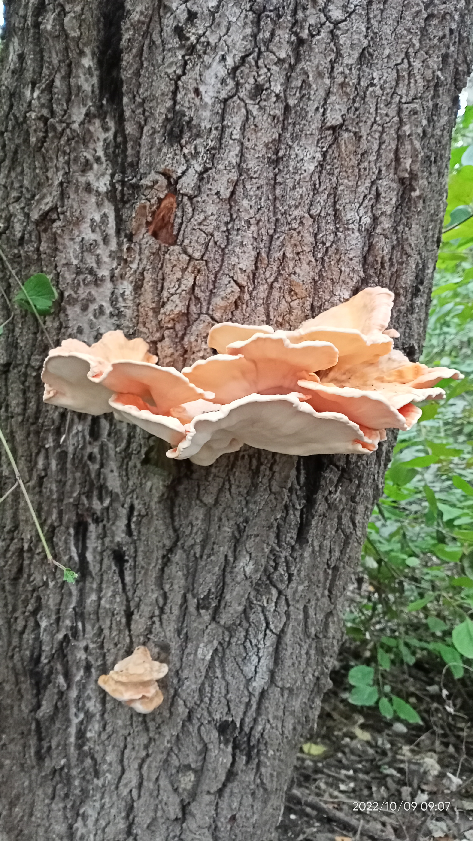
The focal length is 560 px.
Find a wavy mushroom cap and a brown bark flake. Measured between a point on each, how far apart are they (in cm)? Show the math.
Wavy mushroom cap: at (258, 388), depth ≈ 45.3 cm
Brown bark flake: at (164, 221), depth ≈ 55.4 cm
Offset in the image plane ≈ 19.2 cm
Depth offset = 55.4 - 45.3 = 10.1 cm
Total distance = sqrt(offset in the image plane^2 + depth offset^2) = sqrt(19.2^2 + 10.1^2) = 21.7 cm
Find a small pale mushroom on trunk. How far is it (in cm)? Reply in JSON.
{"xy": [135, 680], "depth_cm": 62.6}
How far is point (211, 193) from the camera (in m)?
0.541
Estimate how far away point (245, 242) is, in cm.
54.9
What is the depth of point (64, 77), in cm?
54.1
